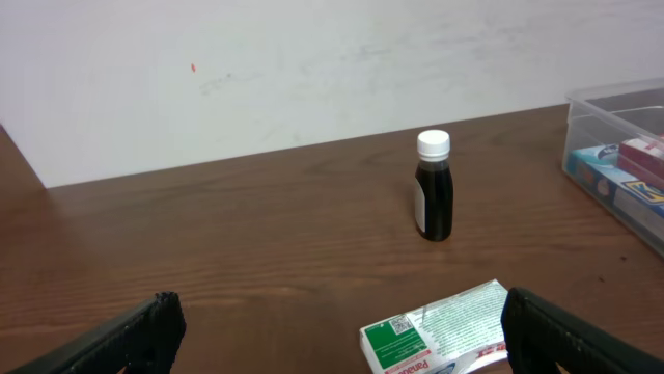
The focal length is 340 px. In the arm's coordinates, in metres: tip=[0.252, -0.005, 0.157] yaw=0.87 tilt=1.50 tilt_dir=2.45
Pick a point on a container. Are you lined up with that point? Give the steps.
Container: pixel (614, 143)
Where the gripper would land, going straight down: below the picture
Error right in the picture ≈ 0.271 m
Error up in the picture ≈ 0.247 m
Picture right, in the arm's axes = (cos(yaw), sin(yaw)) = (cos(0.87), sin(0.87)) = (0.645, 0.764)
Picture up, in the arm's axes = (-sin(yaw), cos(yaw)) = (-0.764, 0.645)
Move = error right · picture right + error up · picture up = 0.271 · (0.645, 0.764) + 0.247 · (-0.764, 0.645) = (-0.014, 0.366) m
Target = tip + move = (0.252, -0.005) + (-0.014, 0.366) = (0.238, 0.361) m
Distance to move = √((-0.014)² + 0.366²) = 0.366 m
Lined up (within 0.02 m)? 0.366 ≥ 0.02, so no
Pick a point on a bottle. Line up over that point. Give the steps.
Bottle: pixel (434, 190)
Where the gripper would land, going straight down: below the picture
Error right in the picture ≈ 0.084 m
Error up in the picture ≈ 0.218 m
Picture right, in the arm's axes = (cos(yaw), sin(yaw)) = (cos(0.87), sin(0.87)) = (0.645, 0.764)
Picture up, in the arm's axes = (-sin(yaw), cos(yaw)) = (-0.764, 0.645)
Move = error right · picture right + error up · picture up = 0.084 · (0.645, 0.764) + 0.218 · (-0.764, 0.645) = (-0.112, 0.205) m
Target = tip + move = (0.252, -0.005) + (-0.112, 0.205) = (0.140, 0.200) m
Distance to move = √((-0.112)² + 0.205²) = 0.234 m
Already lined up (within 0.02 m)? 0.234 ≥ 0.02, so no
